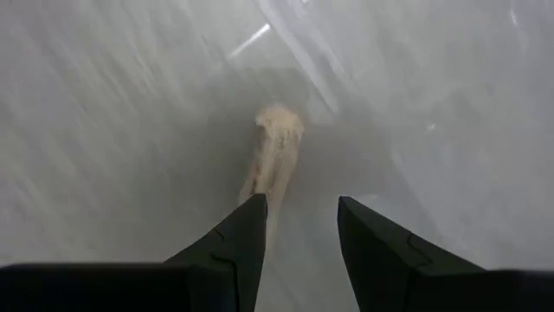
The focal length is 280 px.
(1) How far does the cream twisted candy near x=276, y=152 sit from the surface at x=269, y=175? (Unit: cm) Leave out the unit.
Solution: 1.1
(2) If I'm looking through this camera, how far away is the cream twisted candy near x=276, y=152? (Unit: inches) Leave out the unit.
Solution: 4.9
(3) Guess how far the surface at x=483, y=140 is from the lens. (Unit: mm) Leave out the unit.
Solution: 133
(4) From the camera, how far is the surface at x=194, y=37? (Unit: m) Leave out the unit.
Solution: 0.122
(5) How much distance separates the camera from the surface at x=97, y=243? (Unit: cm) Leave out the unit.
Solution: 13.9
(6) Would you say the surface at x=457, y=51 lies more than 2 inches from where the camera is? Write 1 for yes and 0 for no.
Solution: 1
